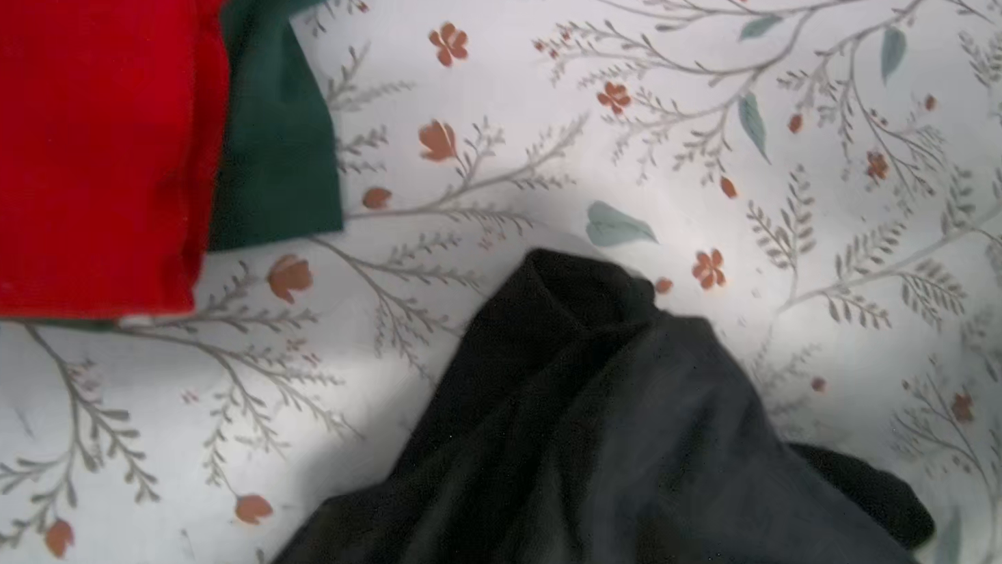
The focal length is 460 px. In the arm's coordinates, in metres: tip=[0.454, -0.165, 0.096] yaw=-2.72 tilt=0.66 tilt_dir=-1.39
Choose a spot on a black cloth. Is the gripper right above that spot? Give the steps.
Black cloth: pixel (594, 528)
Going straight down, the gripper lands at: (440, 458)
Gap right in the image ≈ 0.022 m
Gap up in the image ≈ 0.002 m
Image right, in the arm's axes = (cos(yaw), sin(yaw)) = (cos(-2.72), sin(-2.72)) = (-0.912, -0.409)
Image up, in the arm's axes = (-sin(yaw), cos(yaw)) = (0.409, -0.912)
Move = gap right × image right + gap up × image up = 0.022 × (-0.912, -0.409) + 0.002 × (0.409, -0.912) = (-0.019, -0.011) m
Goal = tip + move = (0.454, -0.165) + (-0.019, -0.011) = (0.435, -0.176) m
Length of the move = √((-0.019)² + (-0.011)²) = 0.022 m
Lined up (within 0.02 m)? 0.022 ≥ 0.02, so no
